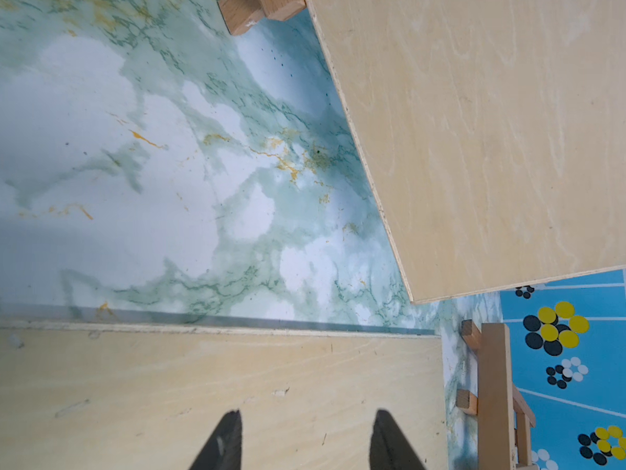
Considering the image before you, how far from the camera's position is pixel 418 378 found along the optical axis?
33.0 cm

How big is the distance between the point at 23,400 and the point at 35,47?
0.377 ft

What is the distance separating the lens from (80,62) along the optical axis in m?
0.14

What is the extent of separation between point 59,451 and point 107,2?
16.5cm

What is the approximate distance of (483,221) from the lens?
214 mm

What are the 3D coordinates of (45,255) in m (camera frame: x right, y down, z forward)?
(-0.094, 0.007, 0.121)

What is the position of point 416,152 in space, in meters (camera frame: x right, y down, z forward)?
(0.059, -0.044, 0.204)

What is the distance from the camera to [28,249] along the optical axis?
0.12 meters

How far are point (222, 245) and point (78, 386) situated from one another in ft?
0.28

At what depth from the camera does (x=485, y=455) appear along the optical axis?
40.7 cm

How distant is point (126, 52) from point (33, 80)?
4.1 cm

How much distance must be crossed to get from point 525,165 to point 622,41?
0.06 meters

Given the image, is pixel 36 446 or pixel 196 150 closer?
pixel 36 446

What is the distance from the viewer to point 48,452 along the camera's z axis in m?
0.11

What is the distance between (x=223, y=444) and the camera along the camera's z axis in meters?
0.08

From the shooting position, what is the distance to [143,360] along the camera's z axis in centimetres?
13.8

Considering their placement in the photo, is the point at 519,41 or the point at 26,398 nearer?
the point at 26,398

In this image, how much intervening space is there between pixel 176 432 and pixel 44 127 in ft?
0.40

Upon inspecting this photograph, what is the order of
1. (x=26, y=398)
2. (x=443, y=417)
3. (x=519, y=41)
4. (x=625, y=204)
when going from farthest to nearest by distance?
1. (x=443, y=417)
2. (x=625, y=204)
3. (x=519, y=41)
4. (x=26, y=398)

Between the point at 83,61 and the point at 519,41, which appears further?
the point at 519,41

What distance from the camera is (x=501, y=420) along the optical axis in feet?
1.35

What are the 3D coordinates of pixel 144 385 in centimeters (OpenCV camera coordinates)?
(-6.6, 5.5, 13.7)

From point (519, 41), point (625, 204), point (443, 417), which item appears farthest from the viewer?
point (443, 417)
